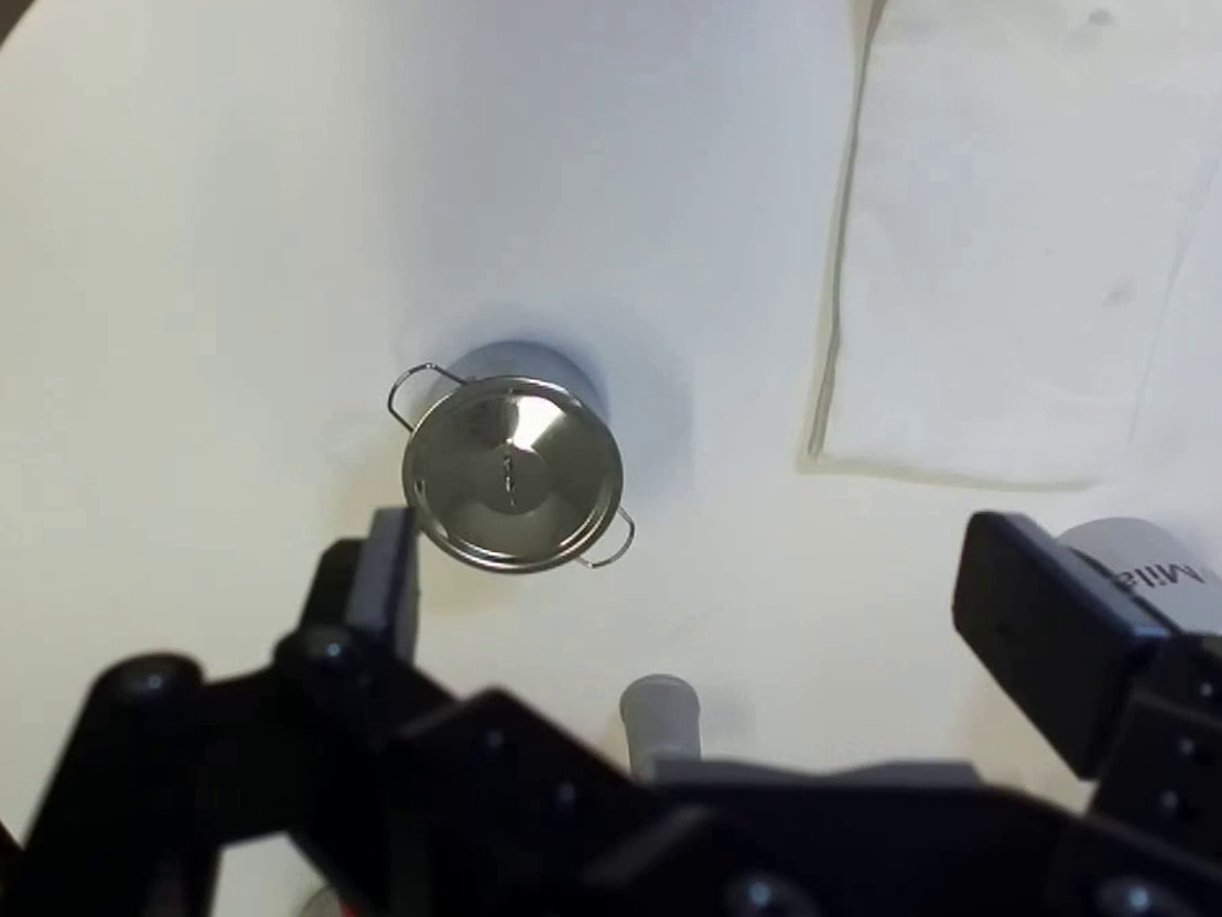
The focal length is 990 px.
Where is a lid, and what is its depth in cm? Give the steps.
Pixel: (511, 519)
Opposite edges: (403, 474), (621, 474)
Size in pixels = 621 - 403 = 218 px
Real size ≈ 9.7 cm
Depth = focal length · real size / size in pixels = 990 · 9.7 / 218 = 44.1 cm
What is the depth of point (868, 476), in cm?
50.2
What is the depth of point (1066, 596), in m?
0.134
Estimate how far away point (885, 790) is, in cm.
9.7
